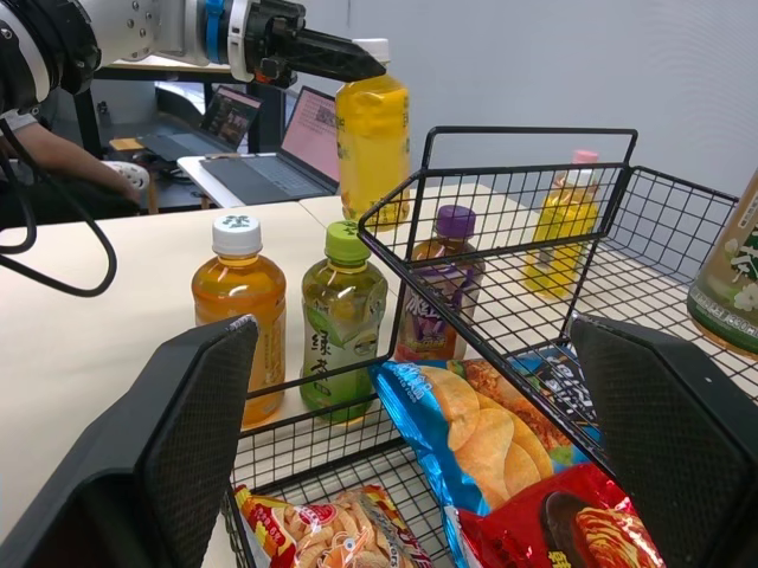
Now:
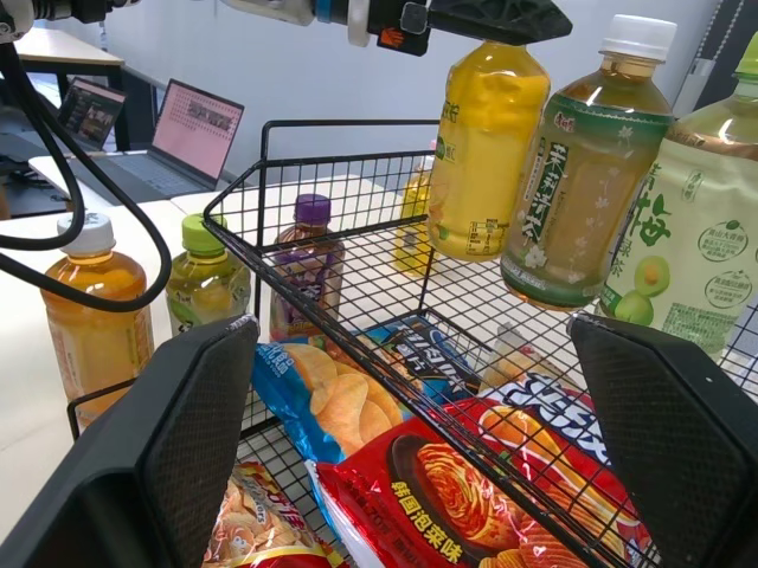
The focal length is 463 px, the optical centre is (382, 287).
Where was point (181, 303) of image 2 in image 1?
[319, 312]
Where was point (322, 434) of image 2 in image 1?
[461, 474]
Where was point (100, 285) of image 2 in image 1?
[243, 287]
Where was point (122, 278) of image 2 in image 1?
[263, 282]
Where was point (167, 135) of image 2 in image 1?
[295, 139]
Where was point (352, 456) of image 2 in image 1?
[498, 509]
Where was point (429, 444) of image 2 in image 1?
[589, 508]
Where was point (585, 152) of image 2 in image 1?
out of view
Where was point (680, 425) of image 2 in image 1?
on the gripper
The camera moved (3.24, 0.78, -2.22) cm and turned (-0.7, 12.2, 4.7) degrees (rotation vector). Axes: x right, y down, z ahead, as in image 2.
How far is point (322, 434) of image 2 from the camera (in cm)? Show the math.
Same point in image 1: (461, 474)
Lens distortion: small
With the camera's turn undone = (461, 474) rotated by (0.7, -12.2, -4.7) degrees = (376, 461)
Parallax in x = 376 - 322 = 54 px
Pixels from centre = 376 - 382 = -6 px
Depth = (focal length * move right - pixels from centre * move ahead) / parallax = (463 * 3.24 - (-6) * (-2.22)) / 54 = (1500.12 - 13.32) / 54 = 1486.8 / 54 = 27.5 cm
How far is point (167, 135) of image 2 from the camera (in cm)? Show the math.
Same point in image 1: (295, 139)
Lens distortion: small
With the camera's turn undone = (295, 139) rotated by (0.7, -12.2, -4.7) degrees = (173, 135)
Parallax in x = 173 - 167 = 6 px, too small to triangulate
Depth by eye ≈ 120.7 cm
